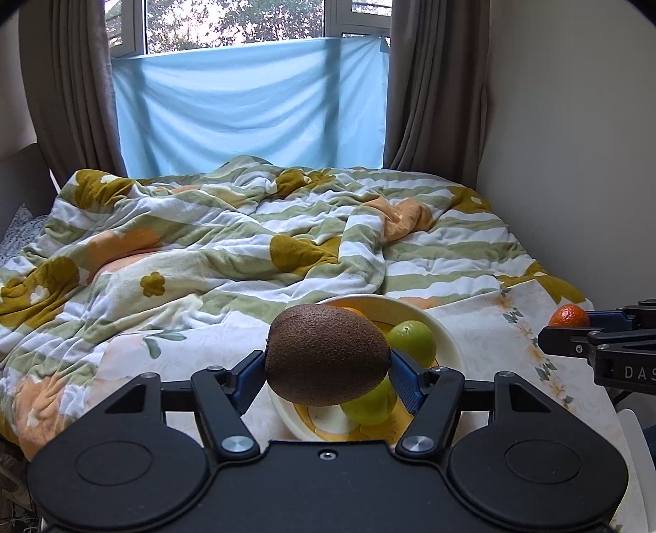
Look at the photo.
[request] How much distance separates the camera from the cream bowl at 447,336? Roughly is fine.
[reply] 30 cm
[request] hey which is further back, pixel 342,142 or the brown kiwi at 327,355
[reply] Pixel 342,142
[request] Say the depth of pixel 96,275. Roughly is fine.
[reply] 65 cm
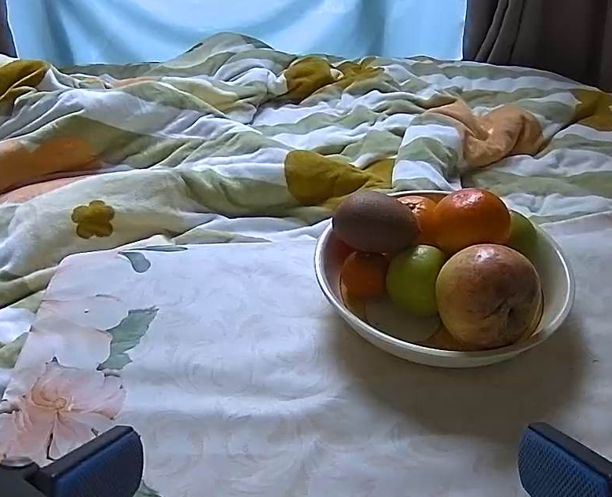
[request] How much distance separates the camera from the large reddish-yellow apple at 489,297? Roughly is fine.
[reply] 34 cm
[request] hey which is further back, the rumpled flowered quilt at 95,158 or the white bowl at 558,299
[reply] The rumpled flowered quilt
[request] Say the depth of pixel 166,43. Roughly is fine.
[reply] 154 cm
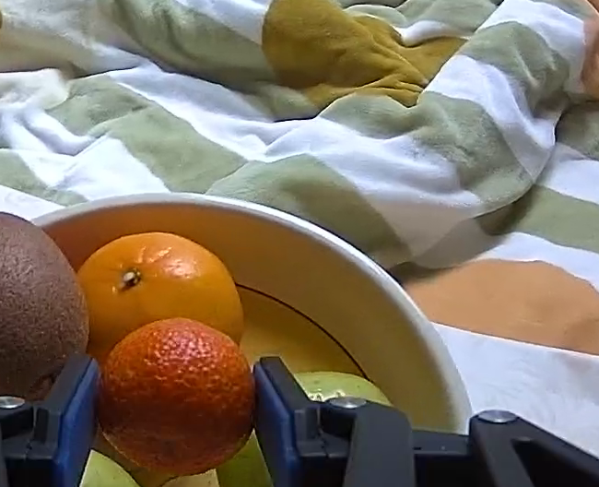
[request] How much distance separates the camera from the small dark-orange mandarin at 178,395? Roughly is fine.
[reply] 12 cm
[request] hey which is further back, pixel 416,48 or pixel 167,331
[reply] Pixel 416,48
[request] Say the depth of pixel 112,24. Roughly is fine.
[reply] 61 cm
